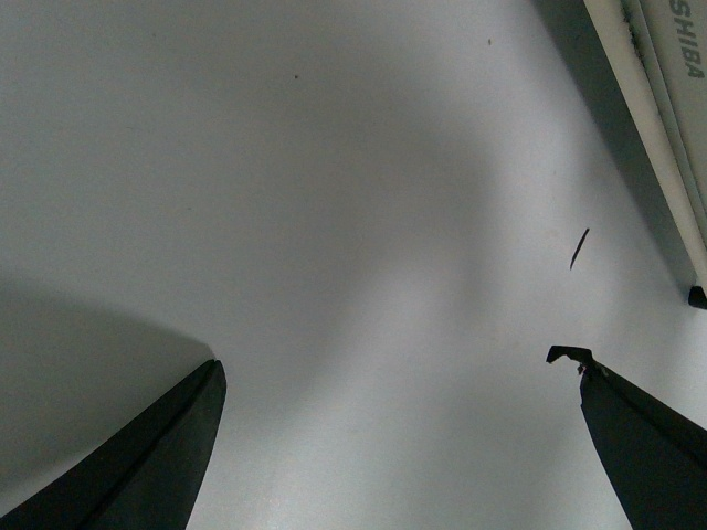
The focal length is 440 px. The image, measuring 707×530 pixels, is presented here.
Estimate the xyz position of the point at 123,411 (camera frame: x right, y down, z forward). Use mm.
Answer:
(-47, 28, 89)

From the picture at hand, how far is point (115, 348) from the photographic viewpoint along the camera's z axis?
0.284 ft

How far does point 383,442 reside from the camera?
0.444ft

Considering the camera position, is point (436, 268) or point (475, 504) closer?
point (436, 268)

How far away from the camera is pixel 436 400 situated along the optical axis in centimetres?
14.8

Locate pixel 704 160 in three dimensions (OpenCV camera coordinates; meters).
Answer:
(0.116, -0.037, 0.144)

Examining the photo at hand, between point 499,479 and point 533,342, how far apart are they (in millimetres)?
58

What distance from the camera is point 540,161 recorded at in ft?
0.525

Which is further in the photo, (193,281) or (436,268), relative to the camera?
(436,268)

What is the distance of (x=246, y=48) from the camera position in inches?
3.62

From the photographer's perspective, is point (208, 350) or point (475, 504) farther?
point (475, 504)

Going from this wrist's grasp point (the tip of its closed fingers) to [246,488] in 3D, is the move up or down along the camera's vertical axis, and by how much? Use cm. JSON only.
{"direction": "down", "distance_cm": 3.2}

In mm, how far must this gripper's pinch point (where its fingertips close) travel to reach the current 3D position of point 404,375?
37

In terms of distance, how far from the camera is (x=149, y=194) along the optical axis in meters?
0.086

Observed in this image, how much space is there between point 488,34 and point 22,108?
122 millimetres

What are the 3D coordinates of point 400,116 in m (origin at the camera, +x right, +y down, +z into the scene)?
(0.013, -0.042, 0.118)

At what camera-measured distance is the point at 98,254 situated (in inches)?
3.24

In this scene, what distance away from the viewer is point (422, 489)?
0.151 meters

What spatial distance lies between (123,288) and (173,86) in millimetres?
41

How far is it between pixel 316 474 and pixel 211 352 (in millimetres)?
49

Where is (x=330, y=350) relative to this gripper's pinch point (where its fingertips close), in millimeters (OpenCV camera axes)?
(-15, 0, 15)

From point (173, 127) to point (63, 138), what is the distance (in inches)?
0.75

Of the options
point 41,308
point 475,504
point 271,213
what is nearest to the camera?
point 41,308

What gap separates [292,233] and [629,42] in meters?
0.106

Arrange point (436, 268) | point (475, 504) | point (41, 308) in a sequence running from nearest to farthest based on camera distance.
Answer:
point (41, 308) → point (436, 268) → point (475, 504)

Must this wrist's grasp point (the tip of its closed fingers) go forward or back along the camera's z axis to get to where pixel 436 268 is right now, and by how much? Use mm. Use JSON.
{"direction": "forward", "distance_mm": 35}

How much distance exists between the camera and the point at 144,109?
0.083 metres
